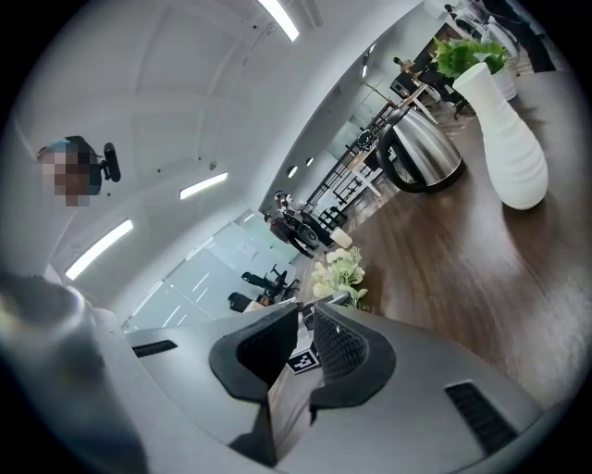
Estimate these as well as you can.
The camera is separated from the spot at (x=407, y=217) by 338 mm.
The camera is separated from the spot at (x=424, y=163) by 252 mm.
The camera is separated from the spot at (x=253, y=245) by 3590 mm.
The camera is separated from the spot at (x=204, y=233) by 3080 mm.
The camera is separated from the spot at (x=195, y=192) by 2172 mm.
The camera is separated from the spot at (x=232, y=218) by 3710 mm.
